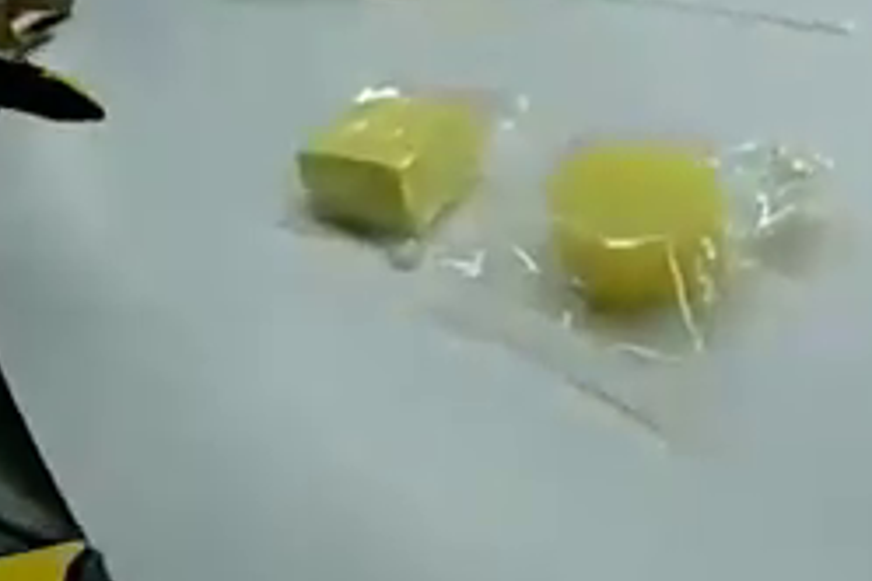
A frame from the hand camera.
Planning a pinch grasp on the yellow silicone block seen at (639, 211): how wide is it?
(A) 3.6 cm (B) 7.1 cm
(B) 7.1 cm
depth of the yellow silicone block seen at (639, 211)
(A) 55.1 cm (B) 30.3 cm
(B) 30.3 cm
